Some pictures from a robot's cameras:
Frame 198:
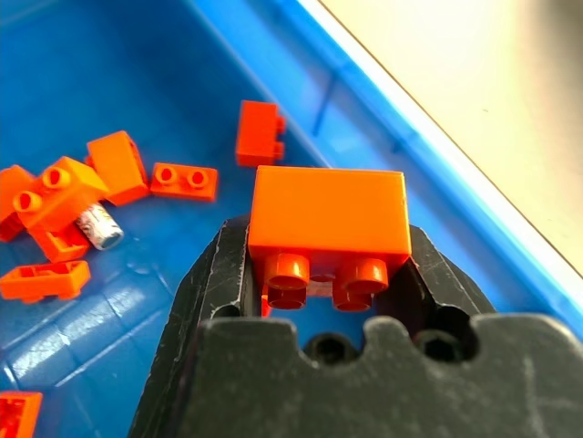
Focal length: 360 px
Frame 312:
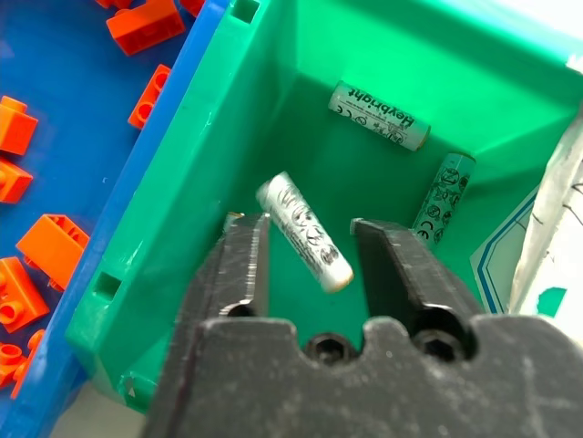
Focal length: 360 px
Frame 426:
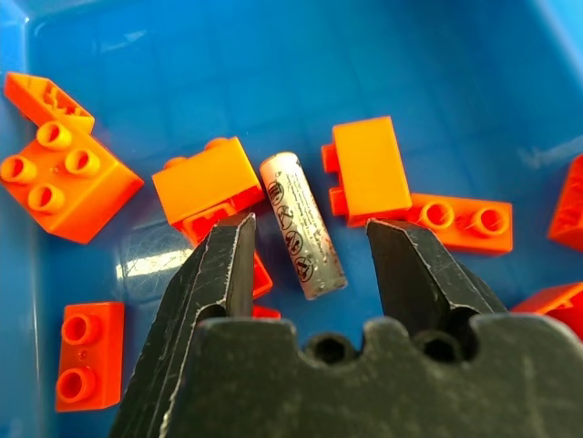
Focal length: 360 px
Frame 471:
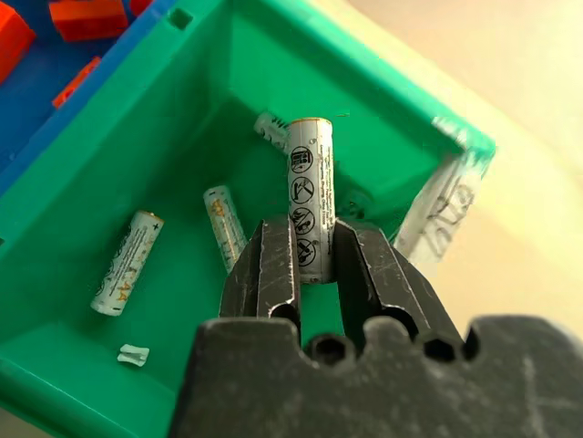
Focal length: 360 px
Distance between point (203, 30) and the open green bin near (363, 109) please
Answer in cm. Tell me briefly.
Best guess: 6.8 centimetres.
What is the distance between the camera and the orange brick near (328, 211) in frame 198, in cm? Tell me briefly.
Depth: 7.4 centimetres.
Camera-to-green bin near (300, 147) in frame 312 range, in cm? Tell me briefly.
I'd say 18.8 centimetres.
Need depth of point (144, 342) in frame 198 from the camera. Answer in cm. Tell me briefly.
About 15.9 centimetres from the camera.
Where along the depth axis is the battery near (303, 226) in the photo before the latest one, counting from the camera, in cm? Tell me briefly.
Close to 10.7 centimetres.
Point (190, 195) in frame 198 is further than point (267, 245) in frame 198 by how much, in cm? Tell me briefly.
Close to 10.3 centimetres.
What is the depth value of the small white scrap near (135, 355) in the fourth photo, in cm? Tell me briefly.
It's 17.3 centimetres away.
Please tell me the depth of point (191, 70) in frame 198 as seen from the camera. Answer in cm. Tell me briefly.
Around 20.2 centimetres.
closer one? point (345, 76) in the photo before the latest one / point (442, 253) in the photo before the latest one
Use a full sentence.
Point (442, 253) in the photo before the latest one is in front.
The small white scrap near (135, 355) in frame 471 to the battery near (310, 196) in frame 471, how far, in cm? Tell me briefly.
~12.7 centimetres
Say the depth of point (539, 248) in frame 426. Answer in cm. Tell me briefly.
It's roughly 10.9 centimetres from the lens.
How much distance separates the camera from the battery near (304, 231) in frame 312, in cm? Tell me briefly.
Estimated at 13.3 centimetres.
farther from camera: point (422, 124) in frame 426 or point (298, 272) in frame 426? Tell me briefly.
Point (422, 124) in frame 426 is further away.
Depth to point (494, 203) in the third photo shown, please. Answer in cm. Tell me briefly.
About 10.4 centimetres from the camera.
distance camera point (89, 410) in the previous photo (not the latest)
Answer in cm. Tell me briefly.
Depth: 10.6 centimetres.
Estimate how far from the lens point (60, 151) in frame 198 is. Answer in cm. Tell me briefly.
Looks like 18.3 centimetres.
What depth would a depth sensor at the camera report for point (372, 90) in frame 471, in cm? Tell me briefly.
That's 13.4 centimetres.
